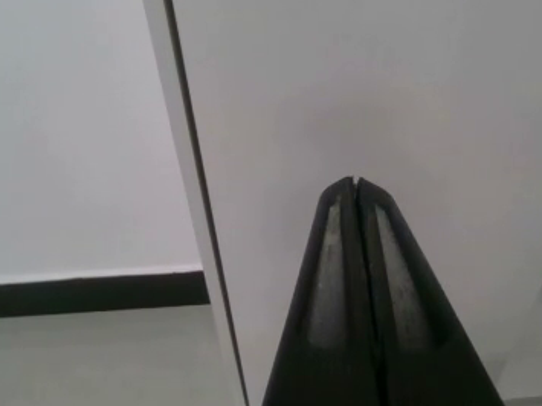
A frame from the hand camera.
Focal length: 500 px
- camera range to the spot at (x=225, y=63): 10 inches
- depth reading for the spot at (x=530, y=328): 21 inches
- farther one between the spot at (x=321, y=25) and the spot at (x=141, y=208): The spot at (x=141, y=208)
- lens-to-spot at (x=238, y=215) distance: 11 inches
